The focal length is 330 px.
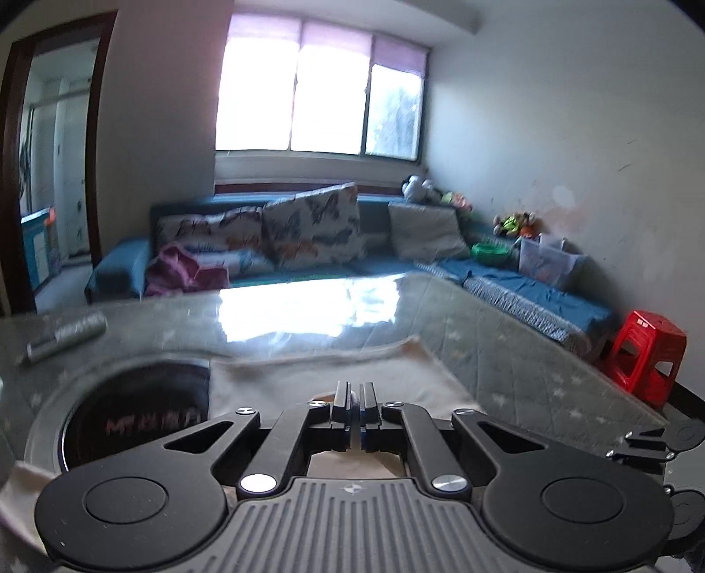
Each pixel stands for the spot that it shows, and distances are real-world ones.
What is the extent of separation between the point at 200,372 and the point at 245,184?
2.020 m

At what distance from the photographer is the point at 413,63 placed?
258.2cm

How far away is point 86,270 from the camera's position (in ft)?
8.001

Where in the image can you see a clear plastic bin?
[549, 260]

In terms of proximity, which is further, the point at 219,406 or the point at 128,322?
the point at 128,322

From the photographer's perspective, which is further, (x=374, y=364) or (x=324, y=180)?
(x=324, y=180)

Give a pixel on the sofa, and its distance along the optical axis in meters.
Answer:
[374,266], 1.942 meters

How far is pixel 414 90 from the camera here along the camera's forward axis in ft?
9.092

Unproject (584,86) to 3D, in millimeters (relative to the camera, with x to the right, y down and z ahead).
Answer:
(1558, -1509, 1401)

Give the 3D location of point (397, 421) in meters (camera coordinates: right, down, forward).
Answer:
(0.015, 0.039, 0.109)

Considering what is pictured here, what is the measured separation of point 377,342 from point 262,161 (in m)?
2.398

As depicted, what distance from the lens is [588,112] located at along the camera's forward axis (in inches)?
57.54

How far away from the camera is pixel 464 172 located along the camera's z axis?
2.649 metres

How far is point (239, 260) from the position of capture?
5.225 ft

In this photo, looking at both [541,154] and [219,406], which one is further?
[541,154]

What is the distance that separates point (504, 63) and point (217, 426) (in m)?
3.011

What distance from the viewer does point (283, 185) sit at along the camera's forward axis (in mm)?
2235

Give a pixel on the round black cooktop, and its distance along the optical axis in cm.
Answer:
[132,414], 28.5 cm

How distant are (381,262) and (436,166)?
160.2 cm

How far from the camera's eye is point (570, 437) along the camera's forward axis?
0.299 meters
